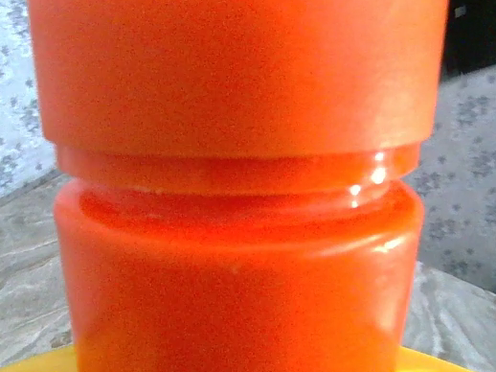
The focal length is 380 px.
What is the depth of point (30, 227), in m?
0.491
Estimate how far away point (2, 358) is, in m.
0.349
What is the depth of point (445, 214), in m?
0.624
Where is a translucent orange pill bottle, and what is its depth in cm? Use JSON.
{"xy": [237, 127], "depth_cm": 4.1}
